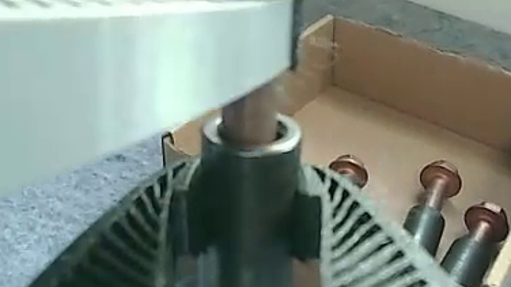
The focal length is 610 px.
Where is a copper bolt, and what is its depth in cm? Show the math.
Location: (348, 161)
Endpoints: (336, 158), (367, 178)
Size in the image = √((367 - 336)² + (178 - 158)²) = 37 px
Physical size ≈ 1.8 cm
Distance from the camera = focal length · physical size / size in the image = 610 · 1.8 / 37 = 29.7 cm
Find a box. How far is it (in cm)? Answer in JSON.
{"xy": [375, 95], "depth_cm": 38.8}
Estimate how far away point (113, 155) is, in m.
0.339
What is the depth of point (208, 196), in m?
0.114
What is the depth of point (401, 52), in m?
0.364
